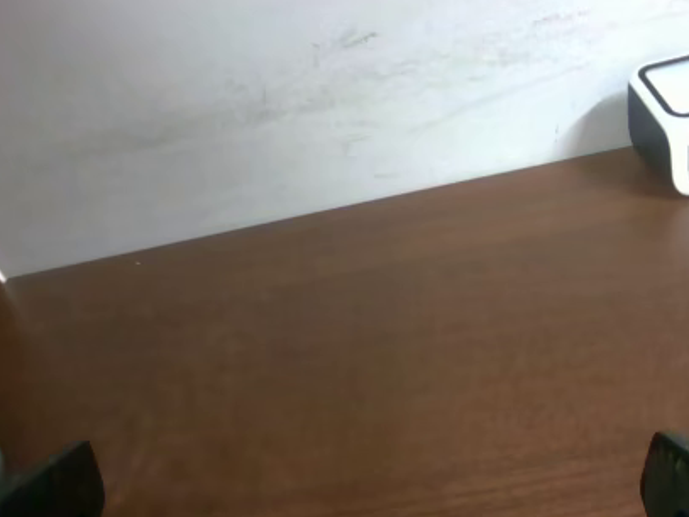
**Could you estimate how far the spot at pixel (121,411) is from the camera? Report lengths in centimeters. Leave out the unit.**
41.9

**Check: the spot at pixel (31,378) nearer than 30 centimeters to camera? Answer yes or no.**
No.

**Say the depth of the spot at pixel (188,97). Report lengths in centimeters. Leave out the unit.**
60.4

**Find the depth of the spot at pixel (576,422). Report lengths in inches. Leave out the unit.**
11.5

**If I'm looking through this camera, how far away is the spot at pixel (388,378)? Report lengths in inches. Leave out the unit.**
14.5

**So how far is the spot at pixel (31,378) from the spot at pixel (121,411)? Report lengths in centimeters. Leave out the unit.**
13.7

